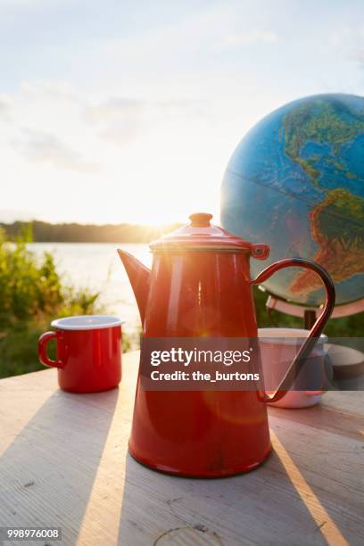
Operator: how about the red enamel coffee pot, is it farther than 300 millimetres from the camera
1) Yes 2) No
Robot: 1) Yes
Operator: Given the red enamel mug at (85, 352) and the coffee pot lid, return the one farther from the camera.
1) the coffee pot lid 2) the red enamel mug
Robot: 2) the red enamel mug
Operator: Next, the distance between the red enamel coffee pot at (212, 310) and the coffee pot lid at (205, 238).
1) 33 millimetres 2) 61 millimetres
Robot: 2) 61 millimetres
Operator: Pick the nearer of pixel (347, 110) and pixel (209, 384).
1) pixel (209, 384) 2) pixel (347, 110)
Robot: 1) pixel (209, 384)
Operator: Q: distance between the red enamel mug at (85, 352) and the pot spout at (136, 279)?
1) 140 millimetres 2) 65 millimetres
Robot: 1) 140 millimetres
